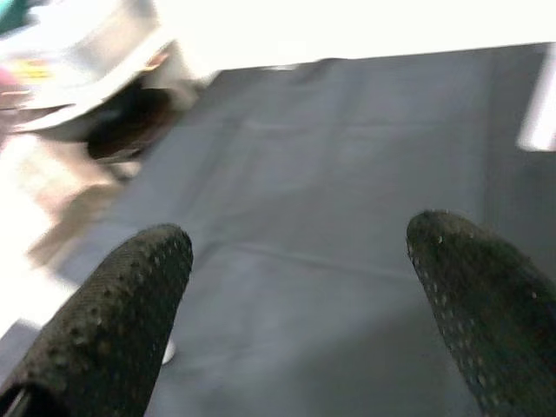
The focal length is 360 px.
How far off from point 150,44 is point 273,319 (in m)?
0.684

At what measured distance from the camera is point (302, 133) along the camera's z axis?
1.886ft

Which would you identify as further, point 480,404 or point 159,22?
point 159,22

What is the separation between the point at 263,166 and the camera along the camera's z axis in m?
0.551

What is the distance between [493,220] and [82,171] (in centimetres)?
102.8

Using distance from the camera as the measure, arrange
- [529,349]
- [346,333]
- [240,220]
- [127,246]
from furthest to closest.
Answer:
[240,220]
[346,333]
[127,246]
[529,349]

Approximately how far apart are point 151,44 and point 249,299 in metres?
0.649

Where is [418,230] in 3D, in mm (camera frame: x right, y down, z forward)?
(36, 6, 94)

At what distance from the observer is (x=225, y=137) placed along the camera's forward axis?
0.654 meters

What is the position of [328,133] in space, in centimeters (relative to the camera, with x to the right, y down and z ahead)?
(7.2, -11.6, 55.4)

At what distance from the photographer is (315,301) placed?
376 millimetres

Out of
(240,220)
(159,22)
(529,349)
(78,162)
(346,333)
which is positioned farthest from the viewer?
(78,162)

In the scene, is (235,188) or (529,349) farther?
(235,188)

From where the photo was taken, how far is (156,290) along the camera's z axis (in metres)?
0.075

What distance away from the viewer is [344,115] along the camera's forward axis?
570mm

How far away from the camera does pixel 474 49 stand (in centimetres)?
57.9

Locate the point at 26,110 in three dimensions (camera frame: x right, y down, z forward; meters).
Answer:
(-0.621, -0.235, 0.858)

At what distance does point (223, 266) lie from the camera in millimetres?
443

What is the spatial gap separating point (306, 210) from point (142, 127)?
524mm

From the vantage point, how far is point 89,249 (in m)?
0.571

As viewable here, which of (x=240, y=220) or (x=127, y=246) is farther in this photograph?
(x=240, y=220)

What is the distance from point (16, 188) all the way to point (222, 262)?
770 mm

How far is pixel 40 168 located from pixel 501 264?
1.113 meters
